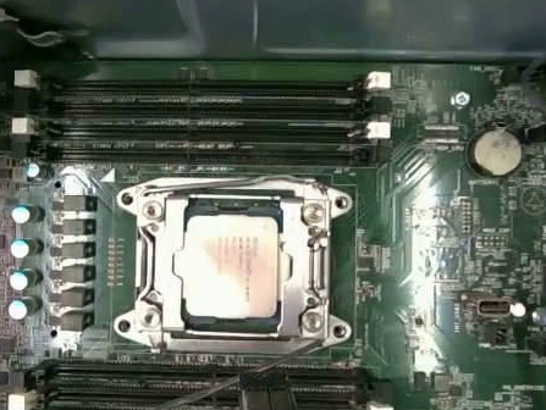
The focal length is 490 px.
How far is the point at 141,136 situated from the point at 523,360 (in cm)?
19.3

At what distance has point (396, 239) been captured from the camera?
8.50 inches

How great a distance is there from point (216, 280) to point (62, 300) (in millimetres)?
67

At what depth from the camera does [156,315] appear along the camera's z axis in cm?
20.4

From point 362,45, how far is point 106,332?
165 millimetres

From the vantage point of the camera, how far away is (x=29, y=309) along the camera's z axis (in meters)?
0.202

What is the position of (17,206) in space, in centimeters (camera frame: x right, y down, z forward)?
(-10.9, 0.1, 20.0)

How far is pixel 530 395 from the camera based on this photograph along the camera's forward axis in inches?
8.53

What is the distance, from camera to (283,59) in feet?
0.704

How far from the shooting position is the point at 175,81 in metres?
0.210

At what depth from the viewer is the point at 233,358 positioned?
0.687 ft

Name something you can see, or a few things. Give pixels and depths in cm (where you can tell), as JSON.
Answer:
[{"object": "green motherboard", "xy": [436, 271], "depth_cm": 21.6}, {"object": "thin metal lever wire", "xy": [181, 400]}, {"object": "cpu", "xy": [227, 276], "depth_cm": 20.4}]

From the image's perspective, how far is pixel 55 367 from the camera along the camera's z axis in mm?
202

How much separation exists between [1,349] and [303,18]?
0.188m

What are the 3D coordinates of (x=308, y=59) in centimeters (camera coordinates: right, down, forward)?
(1.5, -6.4, 21.5)
